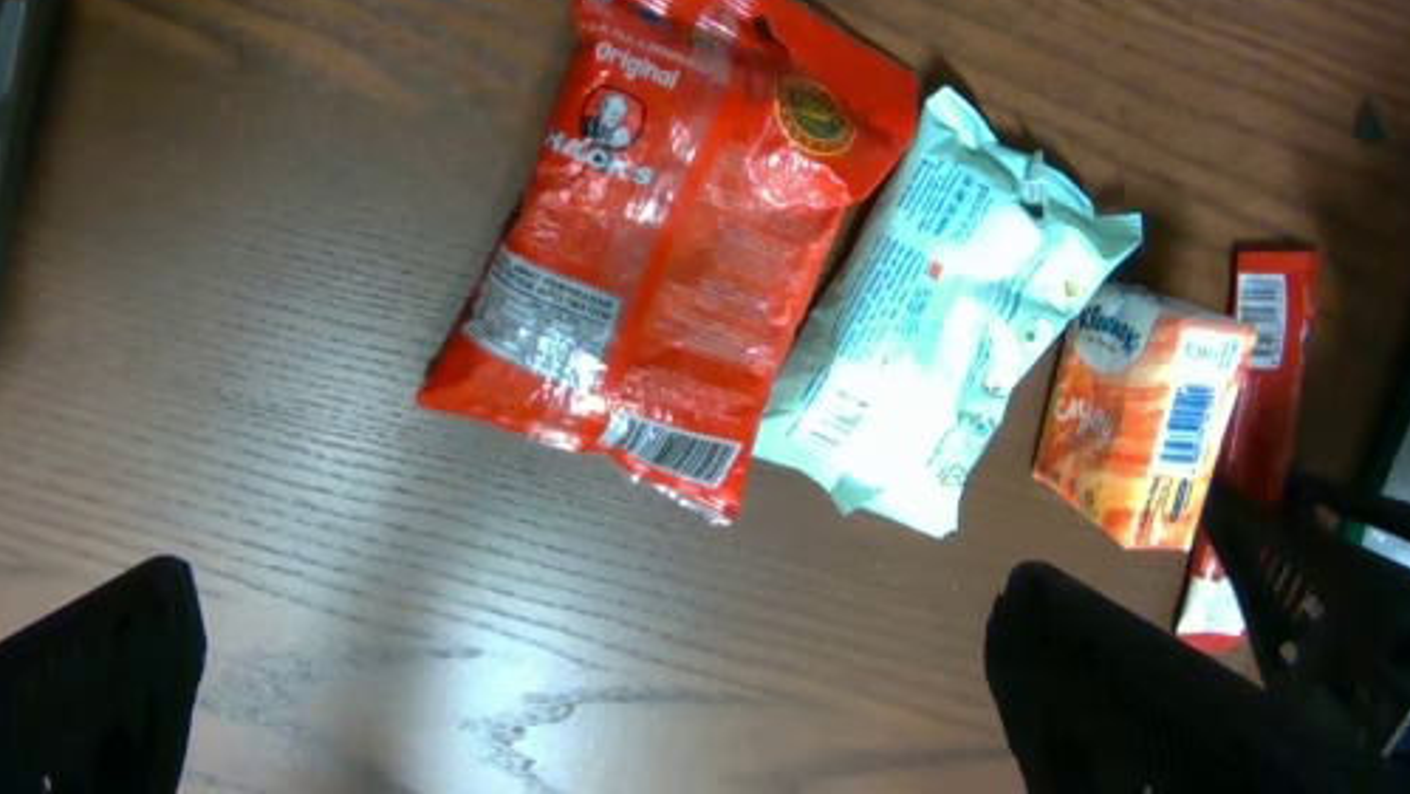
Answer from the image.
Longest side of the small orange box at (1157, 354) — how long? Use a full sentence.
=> The actual length of the small orange box at (1157, 354) is close to 0.074m.
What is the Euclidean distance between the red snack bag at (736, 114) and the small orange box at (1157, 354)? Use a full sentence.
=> The direct distance between the red snack bag at (736, 114) and the small orange box at (1157, 354) works out to 0.145m.
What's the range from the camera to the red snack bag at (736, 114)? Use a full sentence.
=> As far as I can tell, the red snack bag at (736, 114) is 0.257m from the camera.
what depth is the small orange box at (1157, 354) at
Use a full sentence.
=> Relative to the camera, the small orange box at (1157, 354) sits at a depth of 0.271m.
